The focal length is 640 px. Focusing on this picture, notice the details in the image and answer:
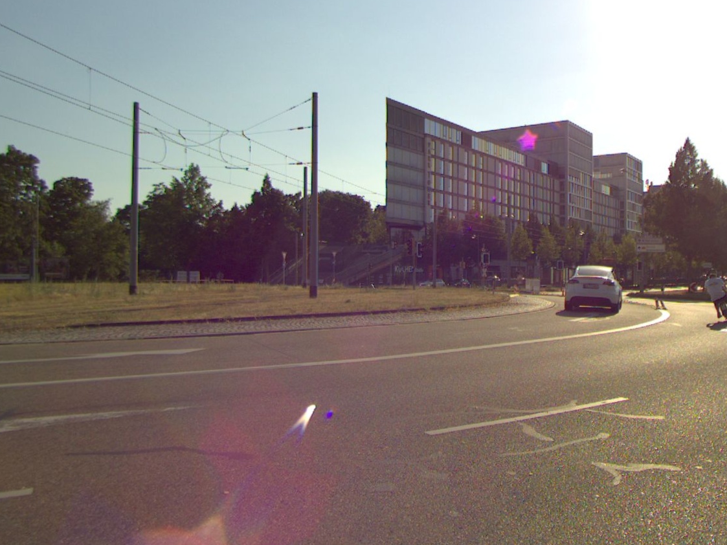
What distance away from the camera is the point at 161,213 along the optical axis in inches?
2832

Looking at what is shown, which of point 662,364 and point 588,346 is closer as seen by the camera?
point 662,364

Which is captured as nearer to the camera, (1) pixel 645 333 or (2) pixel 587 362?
(2) pixel 587 362

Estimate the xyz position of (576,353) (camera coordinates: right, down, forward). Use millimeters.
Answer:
(3515, 1285, 10215)

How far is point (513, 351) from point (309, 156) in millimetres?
19620

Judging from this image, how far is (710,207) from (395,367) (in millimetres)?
58443

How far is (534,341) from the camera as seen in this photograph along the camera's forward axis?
11.7 metres

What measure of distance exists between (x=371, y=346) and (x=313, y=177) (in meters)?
18.2

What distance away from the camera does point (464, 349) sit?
10.9m

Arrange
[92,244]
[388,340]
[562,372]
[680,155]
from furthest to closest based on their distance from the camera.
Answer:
1. [92,244]
2. [680,155]
3. [388,340]
4. [562,372]

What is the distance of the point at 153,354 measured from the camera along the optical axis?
1038 centimetres

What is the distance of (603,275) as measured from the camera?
68.9 ft

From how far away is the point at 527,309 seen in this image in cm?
2056

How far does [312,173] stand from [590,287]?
13.3 meters

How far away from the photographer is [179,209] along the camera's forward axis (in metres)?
70.5

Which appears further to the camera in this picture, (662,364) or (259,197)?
(259,197)

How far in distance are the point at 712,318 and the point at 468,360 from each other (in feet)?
38.3

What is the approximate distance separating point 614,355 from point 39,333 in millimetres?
10371

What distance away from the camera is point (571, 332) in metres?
13.2

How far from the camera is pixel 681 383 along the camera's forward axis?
7.63 metres

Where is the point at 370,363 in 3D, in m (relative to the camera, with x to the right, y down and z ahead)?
(0.12, 1.28, 9.44)

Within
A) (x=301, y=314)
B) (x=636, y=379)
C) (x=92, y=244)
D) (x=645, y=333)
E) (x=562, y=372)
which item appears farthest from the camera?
(x=92, y=244)

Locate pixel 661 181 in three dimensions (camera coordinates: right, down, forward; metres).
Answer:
(29.73, -8.70, 60.29)
